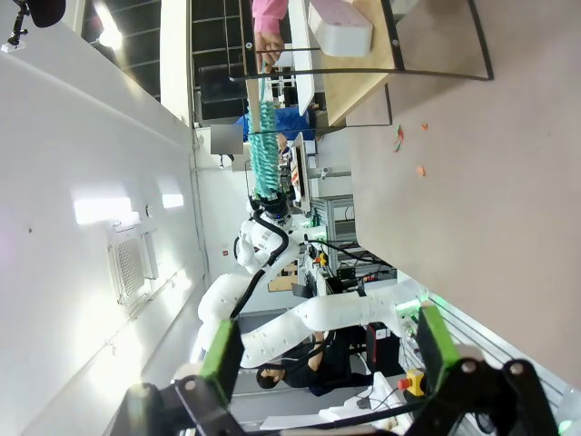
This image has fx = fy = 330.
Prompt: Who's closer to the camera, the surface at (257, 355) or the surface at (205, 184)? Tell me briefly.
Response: The surface at (257, 355).

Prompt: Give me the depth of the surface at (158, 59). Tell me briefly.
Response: Close to 17.3 feet.

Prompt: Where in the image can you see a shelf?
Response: (363, 82)

